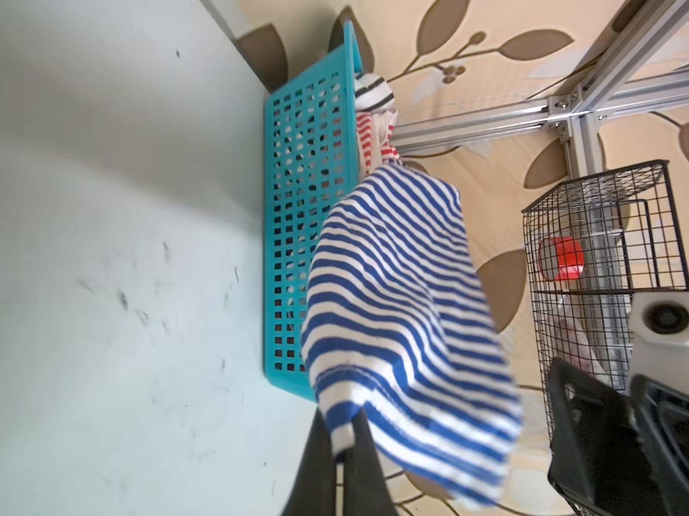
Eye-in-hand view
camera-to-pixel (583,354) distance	39.8 centimeters.
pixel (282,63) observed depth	33.5 centimeters.
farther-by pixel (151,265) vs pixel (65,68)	3.6 centimeters.
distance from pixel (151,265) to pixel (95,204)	4.0 centimeters.
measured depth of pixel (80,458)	12.3 centimeters.
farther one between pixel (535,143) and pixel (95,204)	Pixel (535,143).
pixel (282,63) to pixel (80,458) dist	36.3 centimeters.
